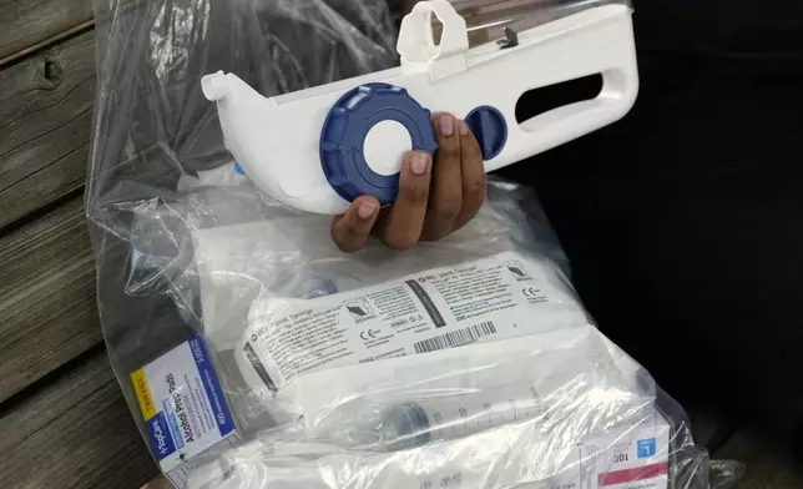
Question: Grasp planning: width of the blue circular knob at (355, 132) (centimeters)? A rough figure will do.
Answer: 7

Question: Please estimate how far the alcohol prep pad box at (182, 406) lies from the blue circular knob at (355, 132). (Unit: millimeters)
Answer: 180

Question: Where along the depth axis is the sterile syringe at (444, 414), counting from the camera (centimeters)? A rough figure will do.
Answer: 66

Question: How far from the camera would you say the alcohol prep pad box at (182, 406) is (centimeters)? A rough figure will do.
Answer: 69

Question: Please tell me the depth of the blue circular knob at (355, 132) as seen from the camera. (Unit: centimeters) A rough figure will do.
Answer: 67

